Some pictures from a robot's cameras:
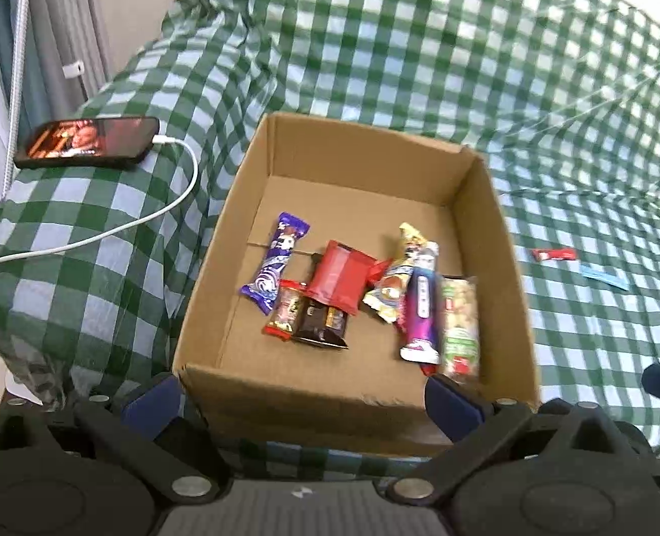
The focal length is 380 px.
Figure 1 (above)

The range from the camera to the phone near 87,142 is 30.1 cm.
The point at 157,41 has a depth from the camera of 50.0 cm.
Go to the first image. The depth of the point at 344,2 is 55.3 cm.
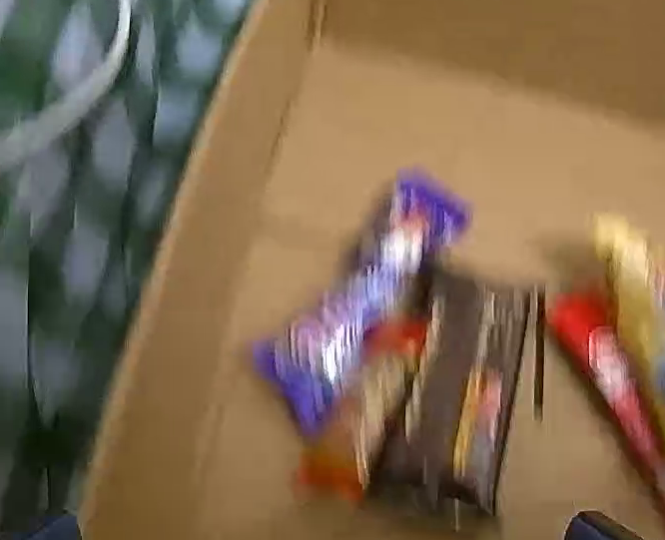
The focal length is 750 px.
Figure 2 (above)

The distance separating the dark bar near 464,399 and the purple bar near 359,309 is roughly 5.2 cm.
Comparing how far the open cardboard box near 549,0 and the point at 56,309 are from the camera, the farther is the open cardboard box near 549,0.
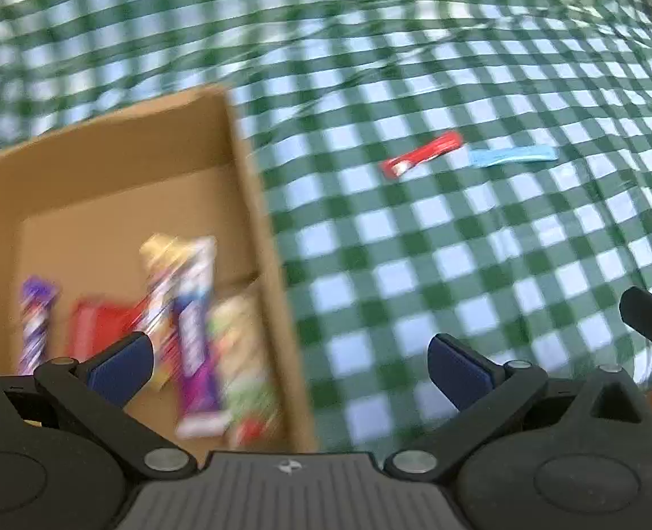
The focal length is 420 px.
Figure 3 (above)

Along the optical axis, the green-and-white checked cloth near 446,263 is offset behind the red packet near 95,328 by 7.4 cm.
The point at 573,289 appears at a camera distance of 35.6 cm.
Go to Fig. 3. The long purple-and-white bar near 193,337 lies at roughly 30.6 cm from the camera.
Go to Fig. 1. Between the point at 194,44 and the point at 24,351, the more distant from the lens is the point at 194,44.
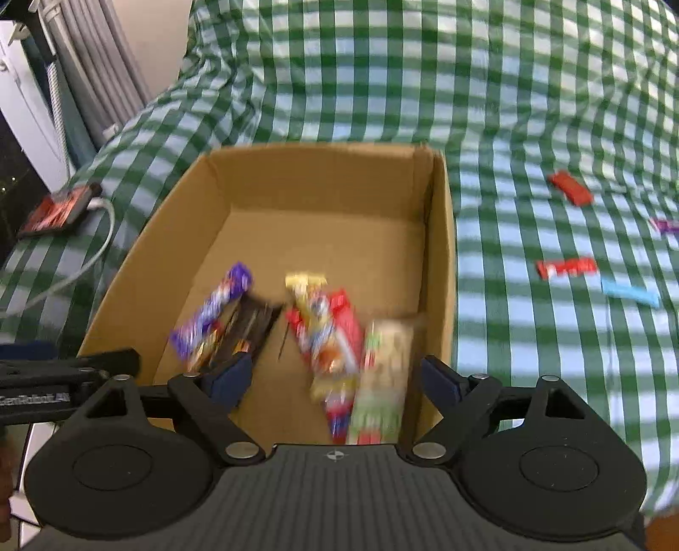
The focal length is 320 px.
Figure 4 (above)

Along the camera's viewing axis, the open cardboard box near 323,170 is 33.2 cm out.
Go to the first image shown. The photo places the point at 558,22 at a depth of 52.1 cm.
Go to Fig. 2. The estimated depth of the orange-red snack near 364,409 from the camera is 26.2 cm.
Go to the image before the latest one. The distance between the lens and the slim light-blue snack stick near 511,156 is 42.3 cm.
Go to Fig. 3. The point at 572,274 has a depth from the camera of 36.3 cm.
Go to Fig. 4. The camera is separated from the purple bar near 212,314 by 29.5 cm.
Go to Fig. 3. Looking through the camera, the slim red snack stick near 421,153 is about 42.8 cm away.
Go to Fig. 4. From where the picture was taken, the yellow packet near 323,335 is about 25.4 cm away.
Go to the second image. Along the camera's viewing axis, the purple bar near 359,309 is 27.9 cm out.
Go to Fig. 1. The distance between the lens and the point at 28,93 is 52.8 cm.
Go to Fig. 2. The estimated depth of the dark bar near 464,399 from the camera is 26.8 cm.
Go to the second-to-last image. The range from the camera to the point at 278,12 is 49.4 cm.
